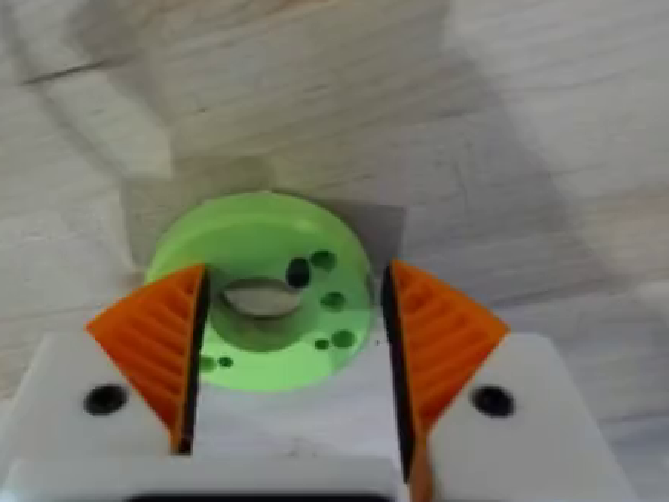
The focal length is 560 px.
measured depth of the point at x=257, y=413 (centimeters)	27.3
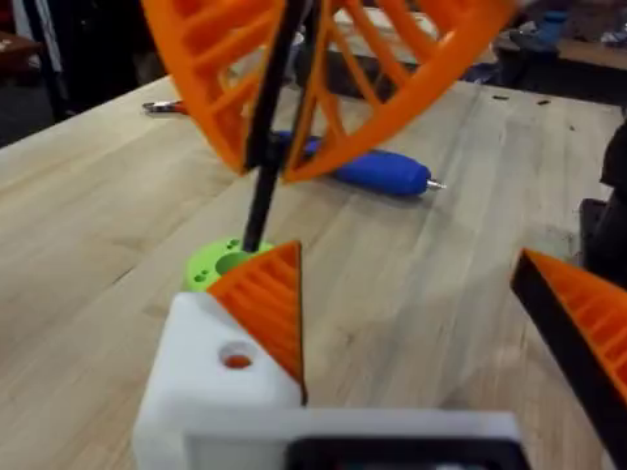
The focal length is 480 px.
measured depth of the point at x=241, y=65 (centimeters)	82.7
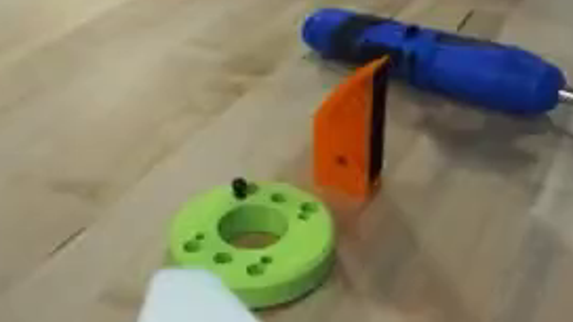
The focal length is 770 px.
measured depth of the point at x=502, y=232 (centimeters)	43.9
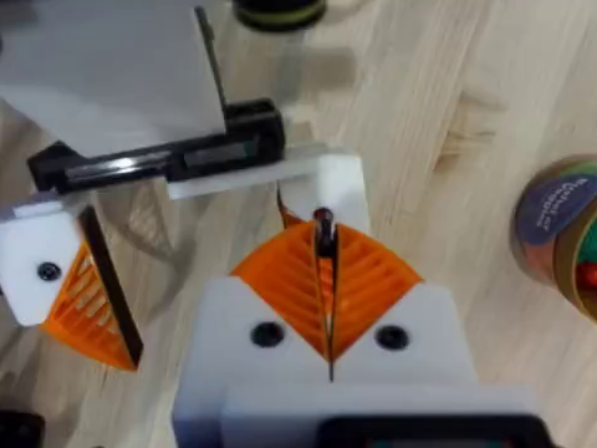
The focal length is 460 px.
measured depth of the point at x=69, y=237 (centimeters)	21.2
